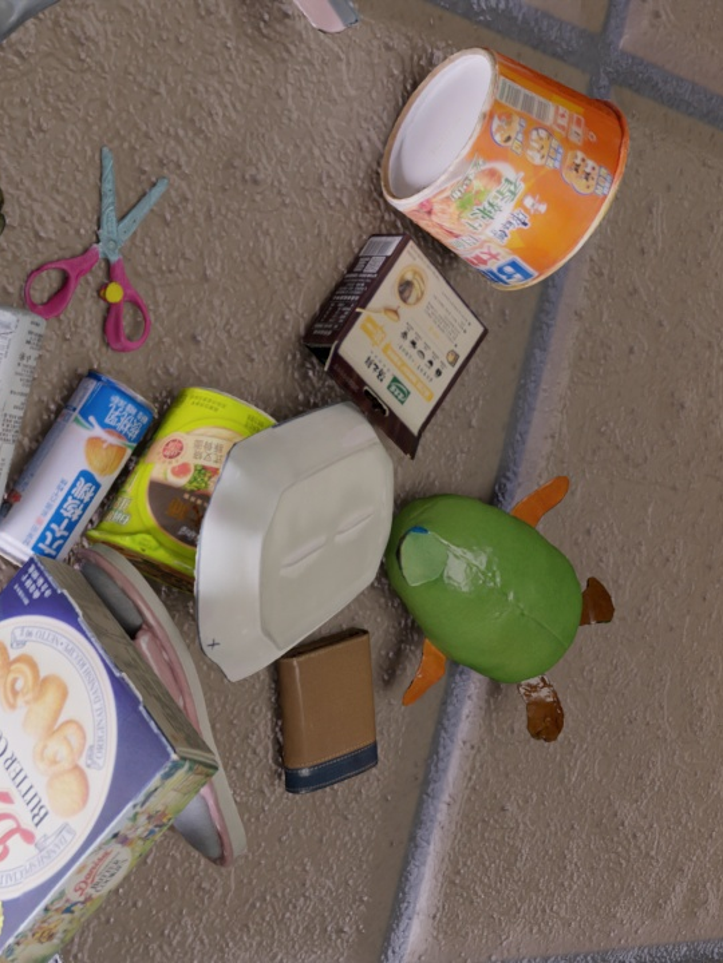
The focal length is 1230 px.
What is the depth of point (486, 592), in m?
0.941
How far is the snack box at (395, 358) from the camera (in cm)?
90.6
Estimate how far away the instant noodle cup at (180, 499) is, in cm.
82.5
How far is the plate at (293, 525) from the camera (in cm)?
83.6
